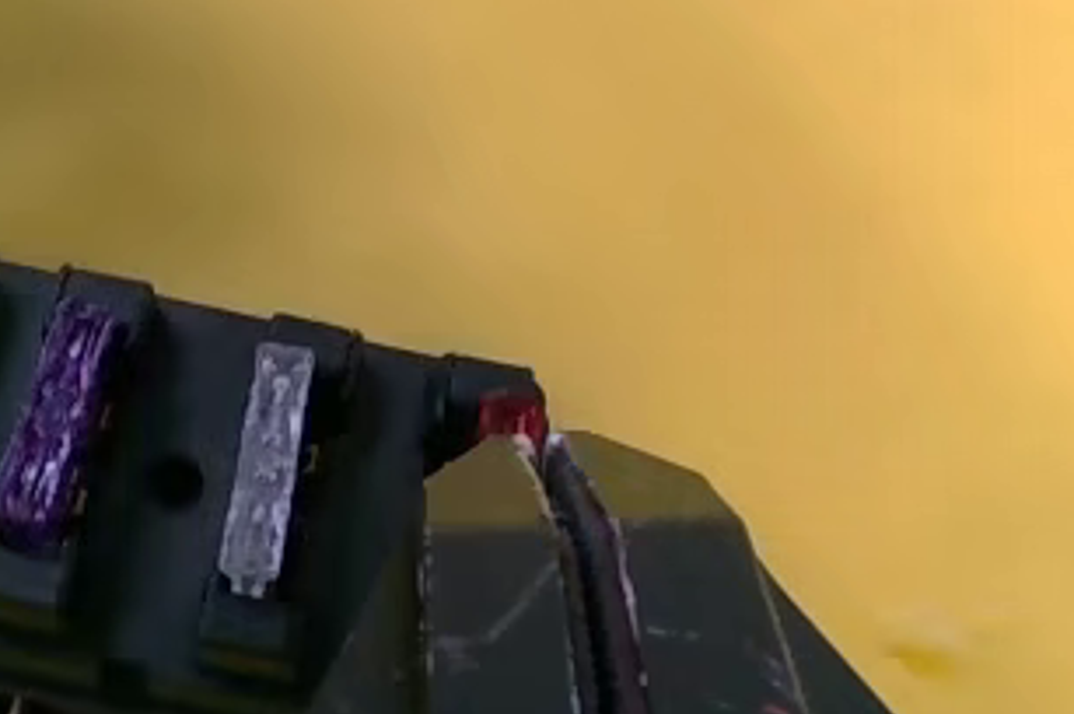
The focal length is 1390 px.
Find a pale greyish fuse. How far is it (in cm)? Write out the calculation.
Location: (257, 533)
Opposite edges: (244, 592), (289, 348)
Apparent size = sqrt((289 - 244)^2 + (592 - 348)^2) = 248 px
Real size ≈ 2.2 cm
Distance from the camera = focal length * real size / apparent size = 1390 * 2.2 / 248 = 12.3 cm
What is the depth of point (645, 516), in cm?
7.8
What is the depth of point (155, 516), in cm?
12.3
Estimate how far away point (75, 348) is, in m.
0.12
